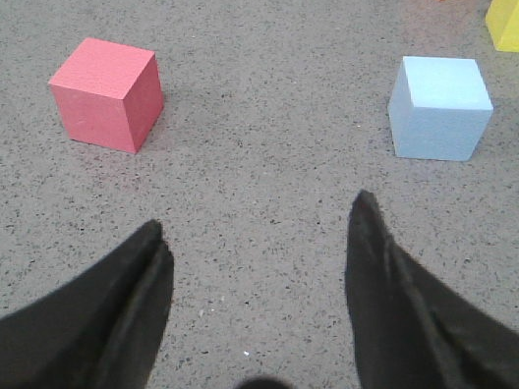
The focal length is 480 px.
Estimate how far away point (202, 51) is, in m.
0.491
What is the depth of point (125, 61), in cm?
37.8
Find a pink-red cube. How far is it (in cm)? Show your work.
Location: (106, 90)
Endpoints: (49, 81), (162, 106)
Apparent span = √((162 - 49)² + (106 - 81)²) = 116 px
Actual span ≈ 9.4 cm
Depth = focal length · actual span / apparent span = 480 · 9.4 / 116 = 38.9 cm
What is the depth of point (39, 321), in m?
0.072
